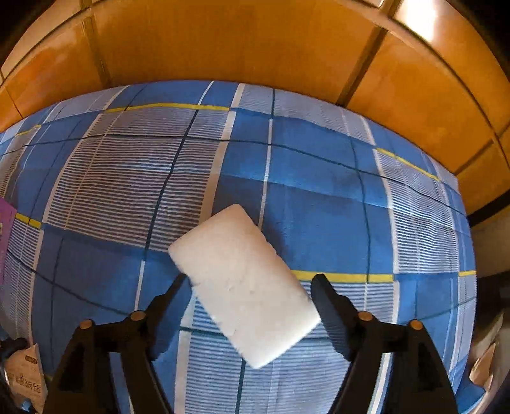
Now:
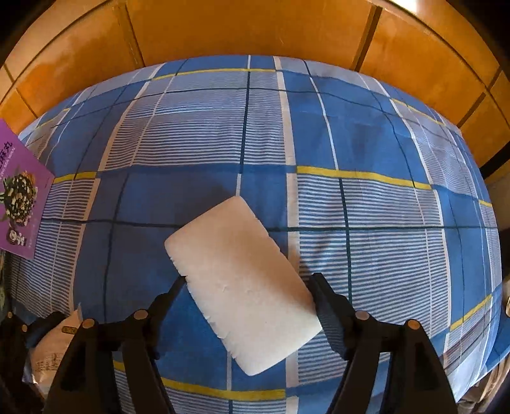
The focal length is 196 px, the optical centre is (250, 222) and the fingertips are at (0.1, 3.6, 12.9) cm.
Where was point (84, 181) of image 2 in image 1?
[33, 229]
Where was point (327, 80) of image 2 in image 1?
[291, 124]
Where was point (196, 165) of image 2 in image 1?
[110, 242]
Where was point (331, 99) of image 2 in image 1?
[284, 155]
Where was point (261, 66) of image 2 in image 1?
[215, 101]
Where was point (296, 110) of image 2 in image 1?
[228, 174]
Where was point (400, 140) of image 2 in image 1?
[369, 214]
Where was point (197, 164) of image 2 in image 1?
[111, 241]
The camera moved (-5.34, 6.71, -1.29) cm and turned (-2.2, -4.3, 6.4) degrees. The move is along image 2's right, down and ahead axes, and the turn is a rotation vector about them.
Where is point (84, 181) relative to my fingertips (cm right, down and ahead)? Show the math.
In image 1: (33, 229)
Lens distortion: too large to triangulate
Depth by eye ≈ 13.7 cm
Right of the camera ≈ -16.2 cm
Down from the camera ≈ -4.0 cm
From the fingertips = (right, down, depth) − fingertips = (-16.2, -4.0, 13.7) − (0.1, 3.6, 12.9) = (-16.3, -7.6, 0.8) cm
Is that point where the fingertips would close? no
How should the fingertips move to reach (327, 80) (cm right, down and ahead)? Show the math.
In image 1: (291, 124)
Lens distortion: too large to triangulate
Depth by eye ≈ 19.0 cm
Right of the camera ≈ 9.9 cm
Down from the camera ≈ -18.3 cm
From the fingertips = (right, down, depth) − fingertips = (9.9, -18.3, 19.0) − (0.1, 3.6, 12.9) = (9.8, -21.9, 6.1) cm
Is that point where the fingertips would close? no
